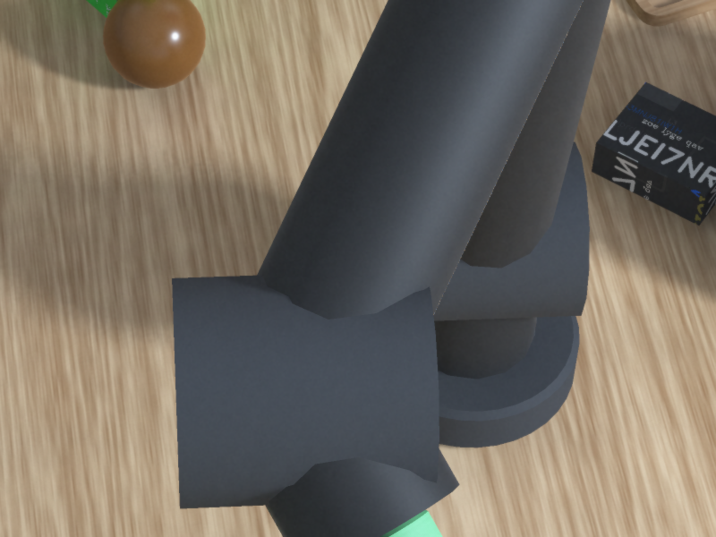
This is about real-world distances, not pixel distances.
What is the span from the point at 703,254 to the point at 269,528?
341mm

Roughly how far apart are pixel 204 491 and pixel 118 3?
2.094ft

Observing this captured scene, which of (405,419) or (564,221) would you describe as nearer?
(405,419)

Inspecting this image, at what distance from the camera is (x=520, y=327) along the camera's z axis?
146.8cm

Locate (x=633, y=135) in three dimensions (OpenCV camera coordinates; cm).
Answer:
(17.5, -8.5, 162.1)

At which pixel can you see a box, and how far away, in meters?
[662, 153], 1.613 meters

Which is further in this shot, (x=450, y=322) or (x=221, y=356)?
(x=450, y=322)

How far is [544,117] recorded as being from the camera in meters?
1.251

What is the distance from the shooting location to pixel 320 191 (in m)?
1.076

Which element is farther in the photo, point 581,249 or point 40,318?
point 40,318

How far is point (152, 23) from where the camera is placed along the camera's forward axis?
1.623 m

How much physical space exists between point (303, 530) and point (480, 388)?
424mm

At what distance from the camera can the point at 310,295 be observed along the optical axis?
106.5 cm

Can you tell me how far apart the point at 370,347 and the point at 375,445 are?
0.134 feet

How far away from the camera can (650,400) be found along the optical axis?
1.527 m

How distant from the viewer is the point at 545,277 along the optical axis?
1405mm

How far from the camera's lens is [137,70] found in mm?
1634

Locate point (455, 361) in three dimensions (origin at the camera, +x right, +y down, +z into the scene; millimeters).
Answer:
(56, 54, 1478)
